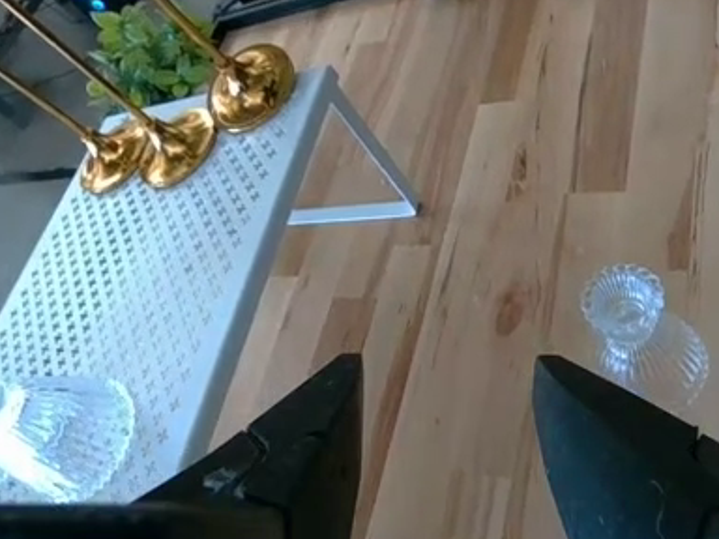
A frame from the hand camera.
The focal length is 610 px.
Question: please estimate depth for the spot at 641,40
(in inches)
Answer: approx. 19.0 inches

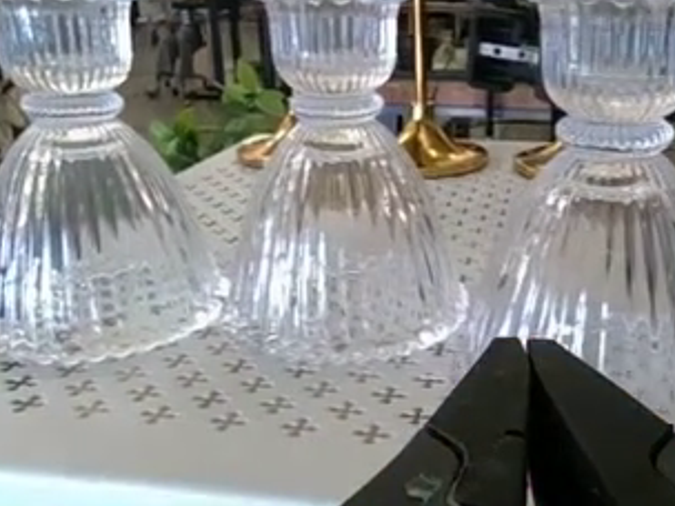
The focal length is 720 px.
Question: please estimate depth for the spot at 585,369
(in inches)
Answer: approx. 3.5 inches

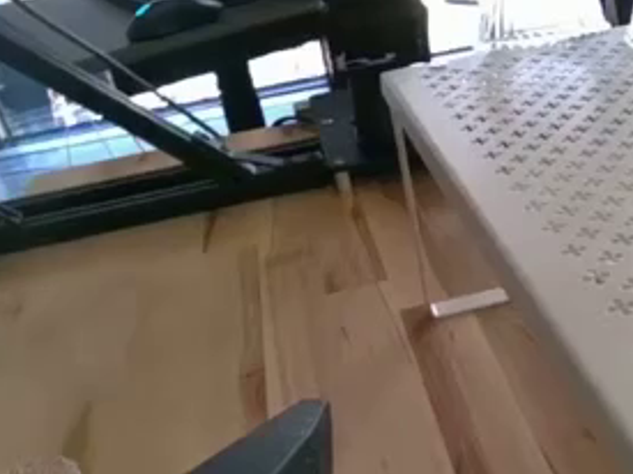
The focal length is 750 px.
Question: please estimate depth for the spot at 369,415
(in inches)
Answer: approx. 15.8 inches

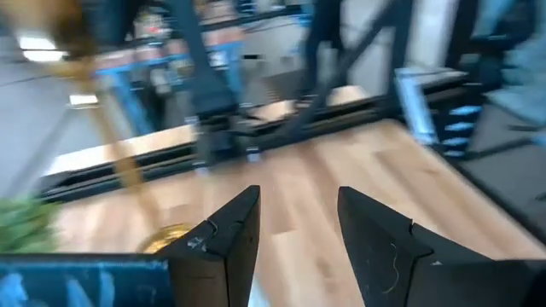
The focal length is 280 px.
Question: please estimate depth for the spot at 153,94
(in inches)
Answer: approx. 91.2 inches

